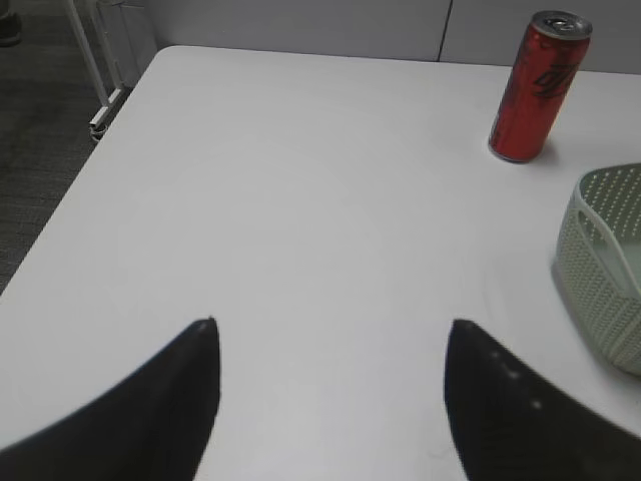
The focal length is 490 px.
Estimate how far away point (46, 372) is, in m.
0.367
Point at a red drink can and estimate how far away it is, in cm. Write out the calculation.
Location: (555, 42)
Edges: (511, 76), (564, 96)
Span in pixels = √((564 - 511)² + (96 - 76)²) = 57 px
True span ≈ 5.3 cm
Distance from the camera = focal length × true span / span in pixels = 490 × 5.3 / 57 = 45.6 cm
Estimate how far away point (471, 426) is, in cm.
10.2
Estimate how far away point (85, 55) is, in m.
1.407
